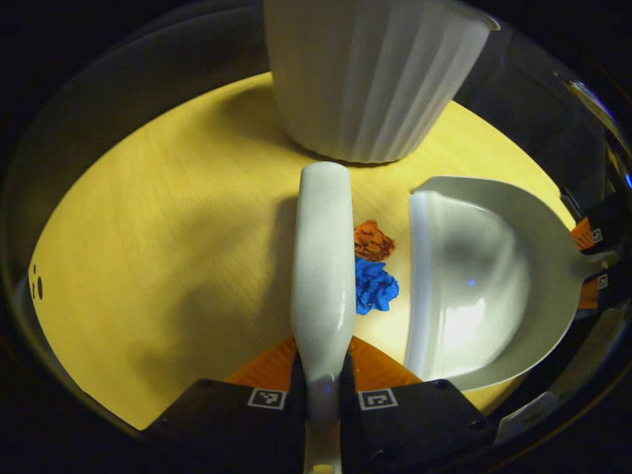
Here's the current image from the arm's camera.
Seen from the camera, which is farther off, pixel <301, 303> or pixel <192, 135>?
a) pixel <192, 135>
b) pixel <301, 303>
a
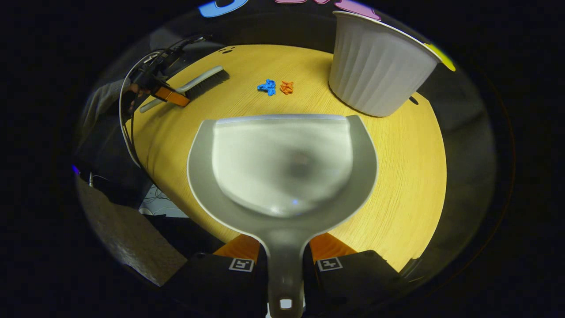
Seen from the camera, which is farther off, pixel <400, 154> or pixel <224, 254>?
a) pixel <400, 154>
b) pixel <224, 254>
a
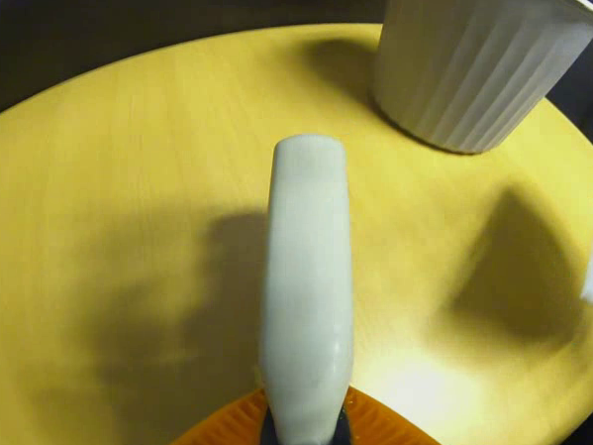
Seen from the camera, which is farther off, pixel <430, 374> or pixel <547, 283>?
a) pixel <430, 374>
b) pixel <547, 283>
b
